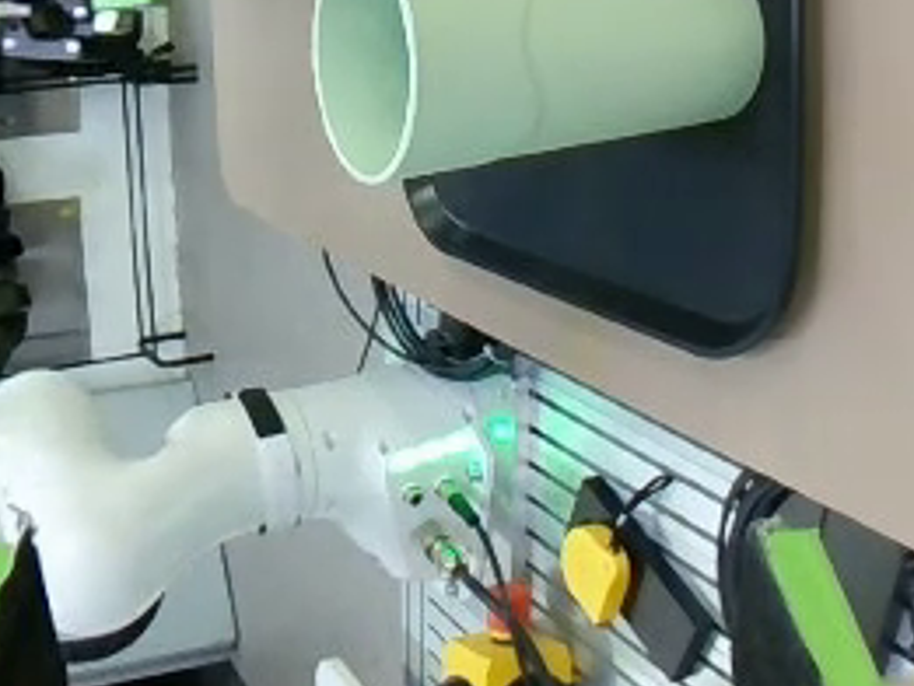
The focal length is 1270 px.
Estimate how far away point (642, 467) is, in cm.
84.1
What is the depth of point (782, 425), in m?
0.49
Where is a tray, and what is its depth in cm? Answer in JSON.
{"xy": [663, 232], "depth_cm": 55.3}
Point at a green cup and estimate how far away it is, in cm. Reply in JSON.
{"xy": [453, 50], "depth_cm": 40.8}
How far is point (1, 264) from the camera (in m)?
3.81
